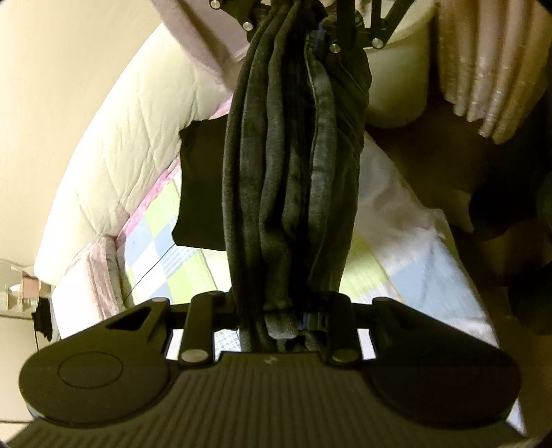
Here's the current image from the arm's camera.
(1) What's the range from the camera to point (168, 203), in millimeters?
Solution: about 714 millimeters
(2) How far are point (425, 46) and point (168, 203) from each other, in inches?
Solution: about 35.4 inches
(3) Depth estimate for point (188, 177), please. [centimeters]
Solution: about 61.3 centimeters
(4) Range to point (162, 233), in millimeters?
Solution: about 715 millimeters
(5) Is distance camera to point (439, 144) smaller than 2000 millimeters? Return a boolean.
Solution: true
